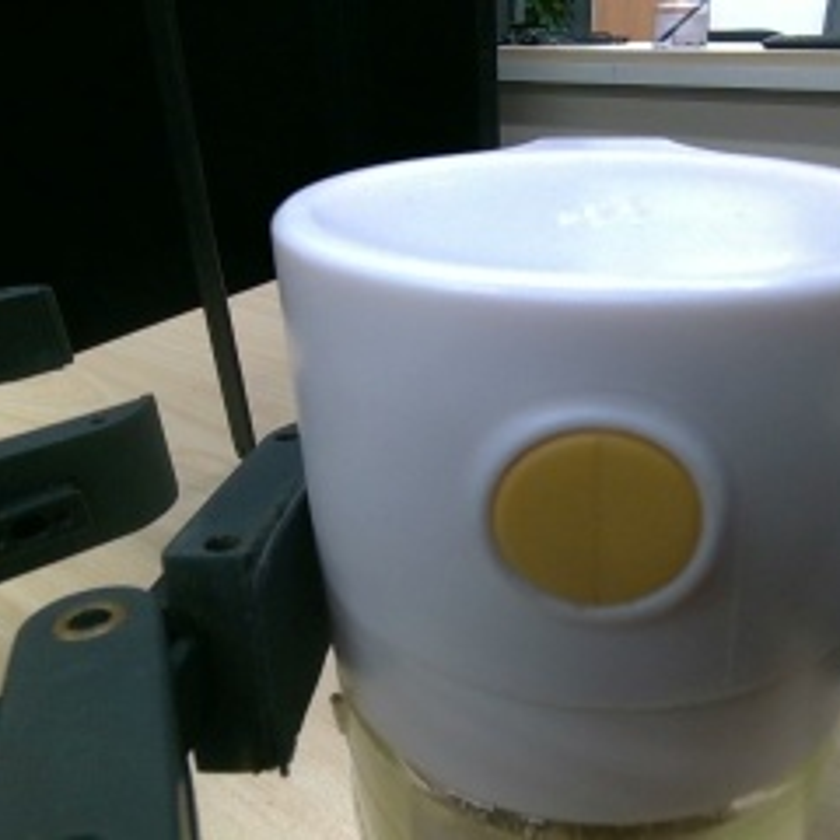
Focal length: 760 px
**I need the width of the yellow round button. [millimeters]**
15 mm

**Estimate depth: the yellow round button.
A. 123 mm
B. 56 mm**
B

